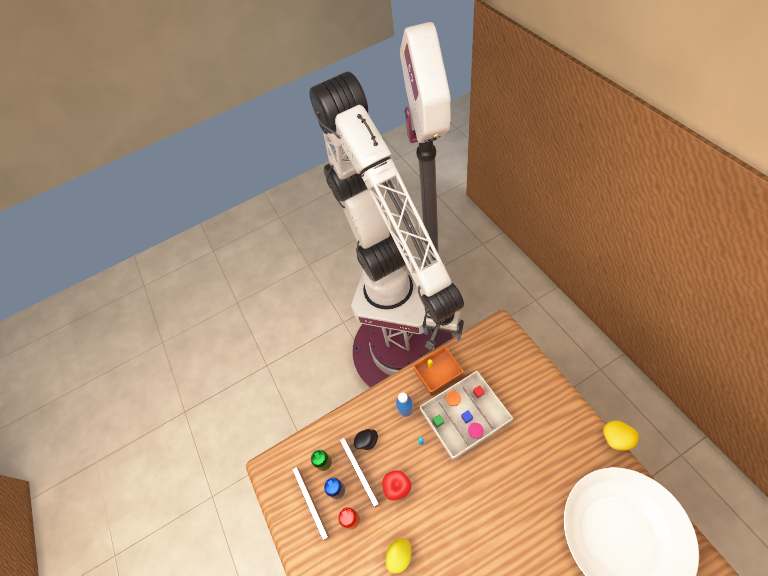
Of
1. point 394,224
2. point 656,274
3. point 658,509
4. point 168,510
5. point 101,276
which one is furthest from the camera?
point 101,276

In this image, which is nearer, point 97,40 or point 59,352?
point 59,352

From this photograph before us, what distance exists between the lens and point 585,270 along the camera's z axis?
7.597 feet

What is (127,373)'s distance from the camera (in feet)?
8.79

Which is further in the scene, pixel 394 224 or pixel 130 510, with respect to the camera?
pixel 130 510

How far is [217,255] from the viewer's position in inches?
121.29

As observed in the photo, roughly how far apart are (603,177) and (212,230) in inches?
98.49

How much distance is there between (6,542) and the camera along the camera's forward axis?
2.08m

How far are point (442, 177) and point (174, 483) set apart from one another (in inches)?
97.49

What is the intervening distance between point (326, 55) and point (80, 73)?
6.293ft

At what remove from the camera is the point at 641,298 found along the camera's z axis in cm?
204.6

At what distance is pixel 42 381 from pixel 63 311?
19.22 inches

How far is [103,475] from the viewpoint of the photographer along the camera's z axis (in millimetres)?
2372

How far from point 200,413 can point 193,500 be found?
440 millimetres

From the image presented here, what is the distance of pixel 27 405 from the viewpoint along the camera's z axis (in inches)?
104.21

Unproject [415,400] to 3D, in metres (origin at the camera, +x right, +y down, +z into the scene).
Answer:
(0.112, 0.399, 1.614)

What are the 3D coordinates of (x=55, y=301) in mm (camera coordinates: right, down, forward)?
(-2196, 90, 3040)

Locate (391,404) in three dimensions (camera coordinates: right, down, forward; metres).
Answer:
(0.027, 0.414, 1.617)

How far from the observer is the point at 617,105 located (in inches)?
64.82

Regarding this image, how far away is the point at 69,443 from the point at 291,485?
1730 mm

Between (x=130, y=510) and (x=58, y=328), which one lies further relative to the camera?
(x=58, y=328)

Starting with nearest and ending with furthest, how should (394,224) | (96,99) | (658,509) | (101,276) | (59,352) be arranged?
1. (394,224)
2. (658,509)
3. (59,352)
4. (101,276)
5. (96,99)

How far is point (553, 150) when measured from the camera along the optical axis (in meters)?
2.08
